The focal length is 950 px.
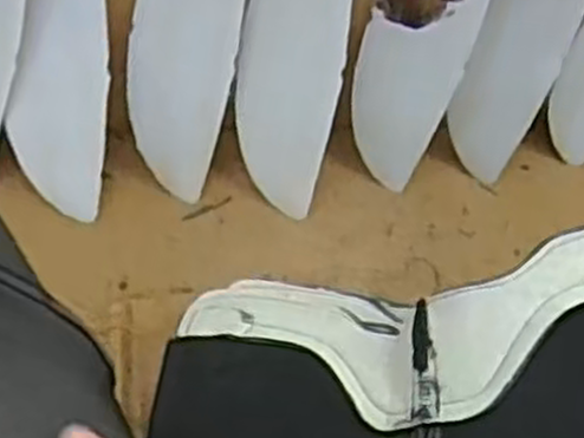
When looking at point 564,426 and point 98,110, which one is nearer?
point 564,426

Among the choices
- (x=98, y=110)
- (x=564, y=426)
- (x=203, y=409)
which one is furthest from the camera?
(x=98, y=110)

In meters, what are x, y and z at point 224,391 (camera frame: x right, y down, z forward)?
(-0.033, 0.085, 0.467)

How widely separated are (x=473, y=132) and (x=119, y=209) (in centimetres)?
24.4

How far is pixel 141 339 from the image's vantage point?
1.864ft

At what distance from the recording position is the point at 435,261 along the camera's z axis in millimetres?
608

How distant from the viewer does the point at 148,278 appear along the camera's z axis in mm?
615

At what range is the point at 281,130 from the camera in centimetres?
63.7

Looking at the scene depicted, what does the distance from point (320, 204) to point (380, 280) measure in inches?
3.20

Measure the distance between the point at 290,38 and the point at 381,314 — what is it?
0.218 m

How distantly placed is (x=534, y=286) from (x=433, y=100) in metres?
0.252

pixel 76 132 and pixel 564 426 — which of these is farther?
pixel 76 132

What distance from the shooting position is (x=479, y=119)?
25.63 inches

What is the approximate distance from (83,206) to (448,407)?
32.5cm

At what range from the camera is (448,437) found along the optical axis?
0.403 metres

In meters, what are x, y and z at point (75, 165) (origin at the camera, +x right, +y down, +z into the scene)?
(-0.136, -0.032, 0.637)

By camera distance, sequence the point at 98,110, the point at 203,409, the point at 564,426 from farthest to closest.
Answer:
the point at 98,110
the point at 203,409
the point at 564,426

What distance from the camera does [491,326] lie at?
0.411 metres

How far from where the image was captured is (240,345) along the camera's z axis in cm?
48.3

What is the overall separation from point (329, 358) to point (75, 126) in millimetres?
258

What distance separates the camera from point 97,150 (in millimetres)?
638

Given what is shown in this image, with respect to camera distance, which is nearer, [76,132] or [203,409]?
[203,409]

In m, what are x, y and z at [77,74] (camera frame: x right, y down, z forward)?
(-0.131, -0.087, 0.625)
